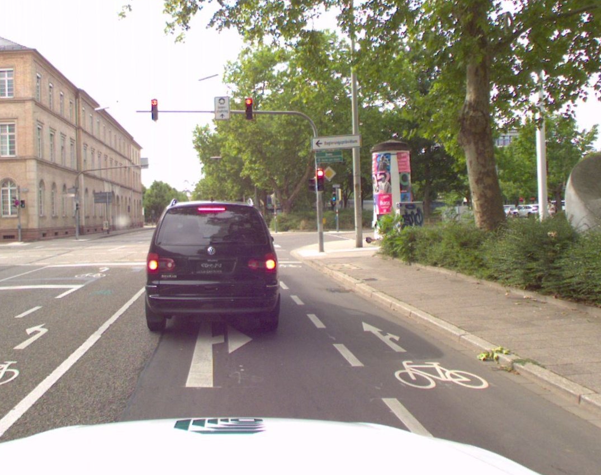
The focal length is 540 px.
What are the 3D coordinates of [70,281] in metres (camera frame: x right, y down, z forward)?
(-5.56, 1.05, 12.29)

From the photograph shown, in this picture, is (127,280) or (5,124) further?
(5,124)

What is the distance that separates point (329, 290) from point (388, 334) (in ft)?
13.9

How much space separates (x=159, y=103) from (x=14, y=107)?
21842 millimetres

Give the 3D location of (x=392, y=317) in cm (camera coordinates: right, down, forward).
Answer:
(126, 115, 839)

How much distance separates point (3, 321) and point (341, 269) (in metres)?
8.66

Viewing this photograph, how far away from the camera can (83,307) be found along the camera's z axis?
8720 millimetres

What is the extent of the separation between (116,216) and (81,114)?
60.9ft

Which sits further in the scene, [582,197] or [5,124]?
[5,124]

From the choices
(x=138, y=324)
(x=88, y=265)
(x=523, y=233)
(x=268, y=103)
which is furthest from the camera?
(x=268, y=103)

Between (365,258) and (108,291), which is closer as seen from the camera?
(108,291)

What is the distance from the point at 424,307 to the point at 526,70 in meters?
6.76

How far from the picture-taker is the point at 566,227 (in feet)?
28.6

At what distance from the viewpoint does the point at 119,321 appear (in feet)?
24.9

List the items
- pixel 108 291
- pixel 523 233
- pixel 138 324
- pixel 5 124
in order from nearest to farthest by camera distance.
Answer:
1. pixel 138 324
2. pixel 523 233
3. pixel 108 291
4. pixel 5 124

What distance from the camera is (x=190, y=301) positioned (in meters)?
6.35

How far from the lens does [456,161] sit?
50.8 ft

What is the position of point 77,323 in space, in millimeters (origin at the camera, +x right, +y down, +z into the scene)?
(-3239, 1217, 7414)

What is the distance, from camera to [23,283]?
39.1 ft

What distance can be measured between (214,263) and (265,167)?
3750 centimetres

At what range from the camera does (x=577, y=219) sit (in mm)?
9062

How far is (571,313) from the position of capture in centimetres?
784

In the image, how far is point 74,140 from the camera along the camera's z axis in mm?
46790
